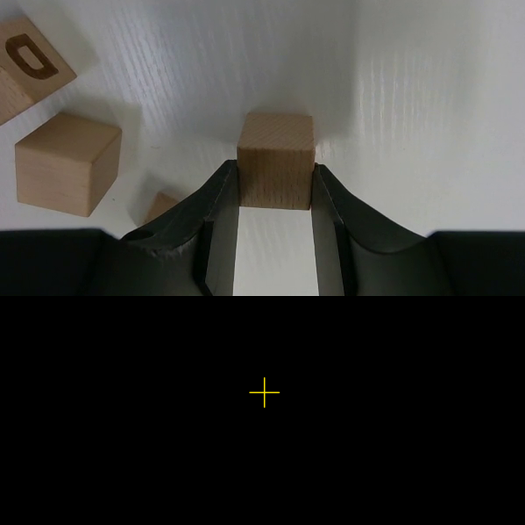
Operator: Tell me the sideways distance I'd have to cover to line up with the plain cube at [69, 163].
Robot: left: 8.0 centimetres
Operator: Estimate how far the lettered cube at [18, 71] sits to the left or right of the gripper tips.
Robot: left: 9.1 centimetres
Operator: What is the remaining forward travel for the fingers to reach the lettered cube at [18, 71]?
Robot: 1.4 centimetres
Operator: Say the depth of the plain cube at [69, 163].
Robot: 13.3 centimetres
